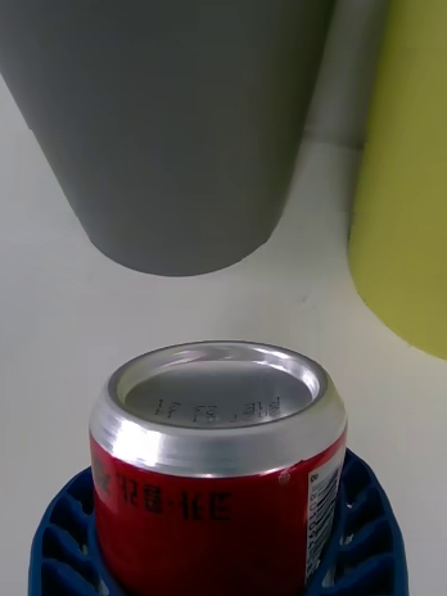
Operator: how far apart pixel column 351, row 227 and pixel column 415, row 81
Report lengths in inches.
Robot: ~5.8 inches
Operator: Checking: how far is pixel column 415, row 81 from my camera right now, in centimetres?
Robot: ~20.0 centimetres
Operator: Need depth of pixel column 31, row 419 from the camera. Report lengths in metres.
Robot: ~0.291 metres
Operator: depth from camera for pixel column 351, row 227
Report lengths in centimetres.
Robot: ~34.2 centimetres
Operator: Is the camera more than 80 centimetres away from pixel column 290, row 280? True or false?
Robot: False
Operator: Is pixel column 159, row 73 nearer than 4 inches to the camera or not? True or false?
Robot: False
